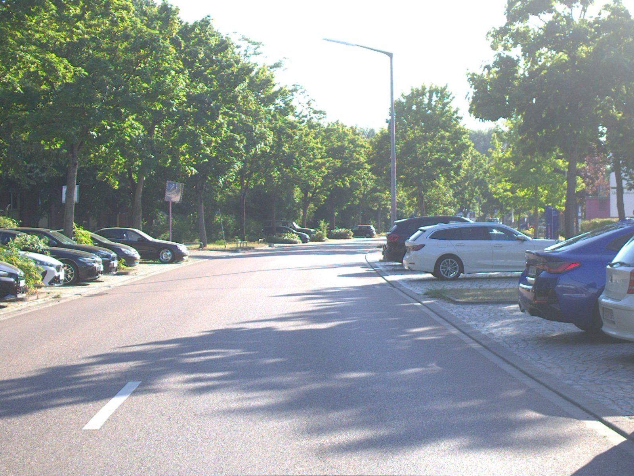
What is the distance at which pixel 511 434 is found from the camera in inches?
391

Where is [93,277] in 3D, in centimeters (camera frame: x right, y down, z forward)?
(-614, 108, 3734)

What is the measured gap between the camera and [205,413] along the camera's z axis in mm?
10875

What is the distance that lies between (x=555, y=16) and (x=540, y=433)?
1628 centimetres

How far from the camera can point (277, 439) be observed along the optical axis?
378 inches

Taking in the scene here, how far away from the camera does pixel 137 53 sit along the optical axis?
44.0 m

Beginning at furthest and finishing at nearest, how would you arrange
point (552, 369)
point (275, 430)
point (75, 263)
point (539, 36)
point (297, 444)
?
point (75, 263)
point (539, 36)
point (552, 369)
point (275, 430)
point (297, 444)

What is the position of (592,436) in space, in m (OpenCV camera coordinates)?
(1.99, 1.43, 9.82)

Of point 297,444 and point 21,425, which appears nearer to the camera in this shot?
point 297,444

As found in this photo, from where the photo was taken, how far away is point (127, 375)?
45.0 ft

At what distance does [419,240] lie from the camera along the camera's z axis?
1383 inches

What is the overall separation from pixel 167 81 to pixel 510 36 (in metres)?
21.5

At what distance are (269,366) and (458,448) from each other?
548cm

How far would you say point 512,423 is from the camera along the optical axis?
1046 centimetres

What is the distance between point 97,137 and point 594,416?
3592 cm

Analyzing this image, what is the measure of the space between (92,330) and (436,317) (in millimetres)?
5420

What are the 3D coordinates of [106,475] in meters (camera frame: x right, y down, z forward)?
(-1.26, 1.42, 8.17)

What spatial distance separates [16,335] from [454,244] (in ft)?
54.2

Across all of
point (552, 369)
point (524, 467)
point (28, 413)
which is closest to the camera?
point (524, 467)

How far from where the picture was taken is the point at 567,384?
41.8 feet

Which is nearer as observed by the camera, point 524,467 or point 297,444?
point 524,467

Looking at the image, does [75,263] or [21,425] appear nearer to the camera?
[21,425]

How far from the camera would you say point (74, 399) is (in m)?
11.9
